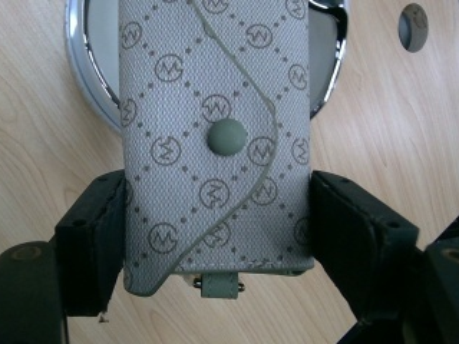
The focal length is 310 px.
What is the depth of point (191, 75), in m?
0.081
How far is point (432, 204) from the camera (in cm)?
37.4
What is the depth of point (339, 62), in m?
0.153
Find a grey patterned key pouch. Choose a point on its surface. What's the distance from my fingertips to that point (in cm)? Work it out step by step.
Where the fingertips would meet: pixel (216, 189), depth: about 11.2 cm
Grey patterned key pouch: pixel (214, 53), depth: about 8.1 cm
Forward = object depth - fingertip depth = 8.1 - 11.2 = -3.1 cm
Right of the fingertips: about -0.3 cm
Down from the fingertips: about -3.7 cm
Distance = sqrt(forward^2 + right^2 + down^2) = sqrt((-3.1)^2 + (-0.3)^2 + (-3.7)^2) = 4.8 cm
